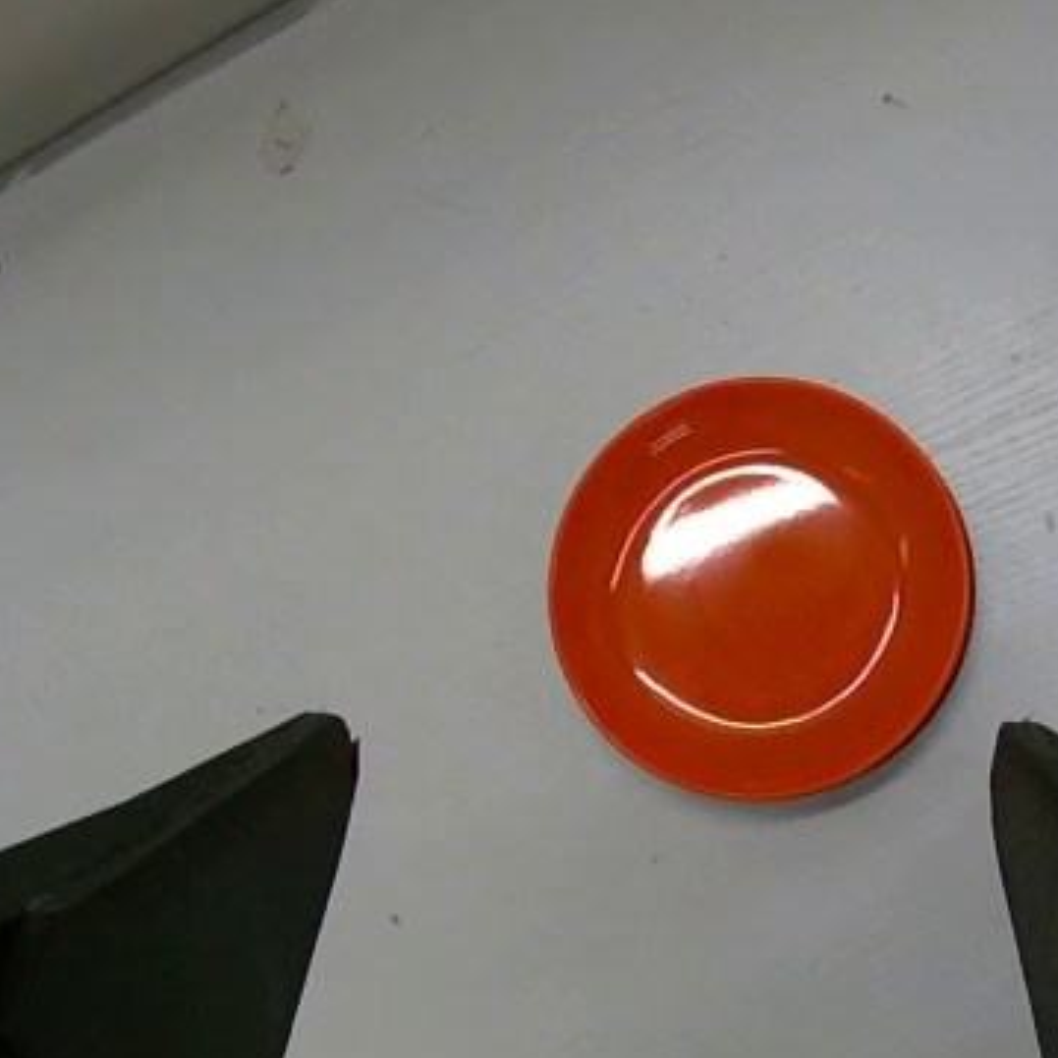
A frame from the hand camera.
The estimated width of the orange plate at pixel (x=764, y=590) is 15 cm.
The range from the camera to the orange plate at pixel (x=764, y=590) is 42 cm.
